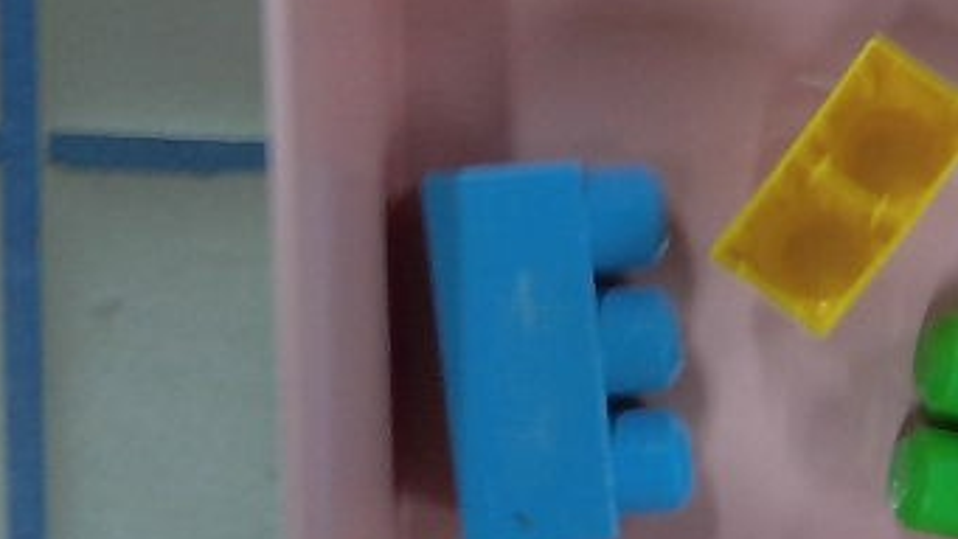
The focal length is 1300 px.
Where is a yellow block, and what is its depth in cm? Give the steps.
Position in the image: (880, 150)
Opposite edges: (767, 296), (937, 73)
Apparent size = sqrt((937 - 767)^2 + (296 - 73)^2) = 280 px
Real size ≈ 7.7 cm
Distance = focal length * real size / apparent size = 1300 * 7.7 / 280 = 35.8 cm
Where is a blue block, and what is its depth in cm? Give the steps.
Position in the image: (543, 346)
Opposite edges: (446, 366), (681, 340)
Apparent size = sqrt((681 - 446)^2 + (366 - 340)^2) = 236 px
Real size ≈ 6.5 cm
Distance = focal length * real size / apparent size = 1300 * 6.5 / 236 = 35.8 cm
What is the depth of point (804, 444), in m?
0.395
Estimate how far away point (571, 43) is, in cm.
38.7
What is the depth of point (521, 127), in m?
0.387
